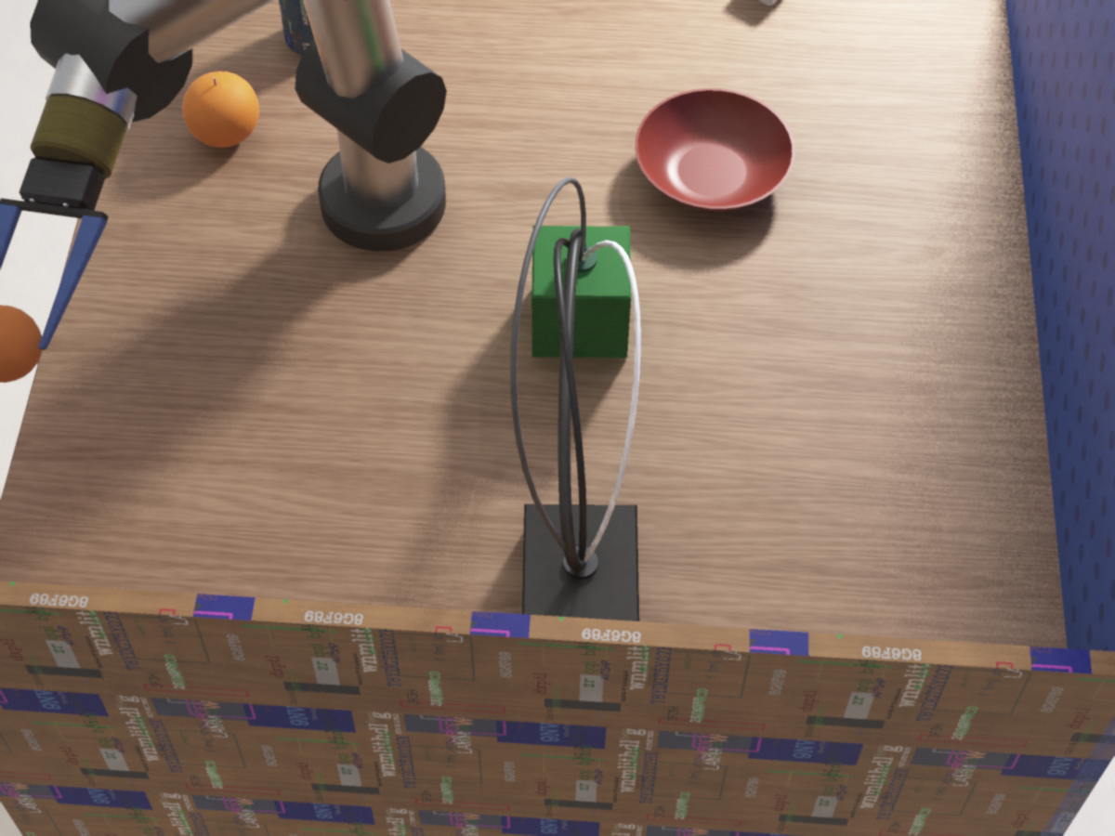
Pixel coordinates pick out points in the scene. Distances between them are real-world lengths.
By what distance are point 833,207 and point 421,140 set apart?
433 millimetres

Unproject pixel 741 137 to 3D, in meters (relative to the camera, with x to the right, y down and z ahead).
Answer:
(0.192, -0.293, 1.920)

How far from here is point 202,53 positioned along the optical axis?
199.5cm

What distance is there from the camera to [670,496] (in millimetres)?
1688

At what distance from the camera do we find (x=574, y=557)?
1.556m

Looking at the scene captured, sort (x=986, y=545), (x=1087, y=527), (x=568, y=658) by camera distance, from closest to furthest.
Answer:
(x=568, y=658)
(x=1087, y=527)
(x=986, y=545)

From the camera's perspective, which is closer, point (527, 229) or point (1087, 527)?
point (1087, 527)

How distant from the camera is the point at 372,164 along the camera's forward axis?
177.3cm

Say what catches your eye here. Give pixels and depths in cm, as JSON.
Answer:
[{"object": "bowl", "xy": [714, 149], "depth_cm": 191.8}]

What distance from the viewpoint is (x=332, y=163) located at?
1.863 metres

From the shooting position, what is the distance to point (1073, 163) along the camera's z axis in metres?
1.687

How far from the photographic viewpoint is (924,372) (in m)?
1.767

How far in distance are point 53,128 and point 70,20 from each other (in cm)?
9.9

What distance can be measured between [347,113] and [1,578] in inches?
20.60

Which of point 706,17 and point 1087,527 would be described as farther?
point 706,17

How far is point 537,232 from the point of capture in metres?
1.449

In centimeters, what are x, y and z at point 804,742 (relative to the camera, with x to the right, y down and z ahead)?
(20.5, 27.0, 152.8)

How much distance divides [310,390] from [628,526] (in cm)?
34.8
